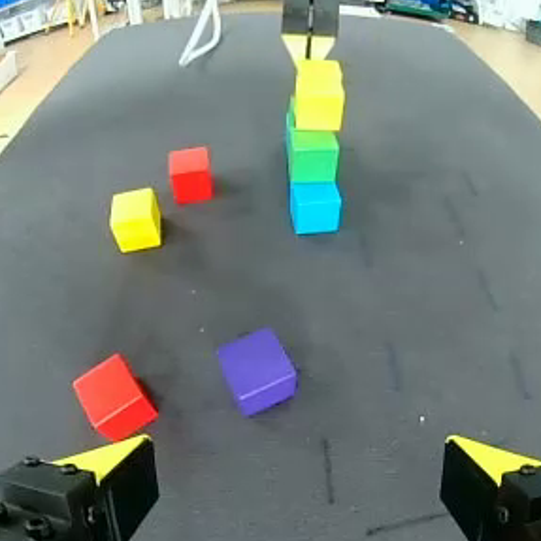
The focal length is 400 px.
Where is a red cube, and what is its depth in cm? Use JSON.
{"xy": [115, 402], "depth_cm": 17.1}
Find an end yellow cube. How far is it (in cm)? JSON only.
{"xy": [321, 95], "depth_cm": 23.3}
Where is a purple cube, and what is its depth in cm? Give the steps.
Location: (257, 368)
Endpoints: (230, 384), (288, 358)
Apparent span = sqrt((288 - 230)^2 + (384 - 358)^2) = 64 px
True span ≈ 3.1 cm
Depth = focal length * true span / apparent span = 400 * 3.1 / 64 = 19.4 cm
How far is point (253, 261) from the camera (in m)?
0.263
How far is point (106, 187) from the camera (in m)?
0.300
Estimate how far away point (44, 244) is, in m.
0.261
